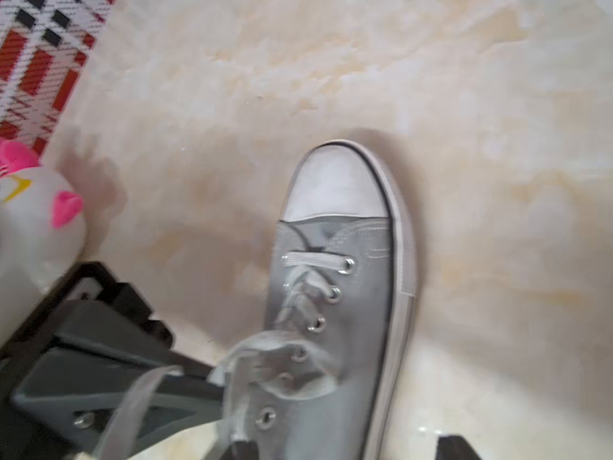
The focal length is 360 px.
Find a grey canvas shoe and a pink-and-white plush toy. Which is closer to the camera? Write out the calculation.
Grey canvas shoe: at (308, 377), depth: about 17.8 cm
Pink-and-white plush toy: at (33, 189), depth: about 35.6 cm
Comparison: 17.8 < 35.6
Answer: grey canvas shoe
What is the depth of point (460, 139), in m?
0.23
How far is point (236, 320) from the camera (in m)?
0.27
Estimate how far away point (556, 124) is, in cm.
20.2
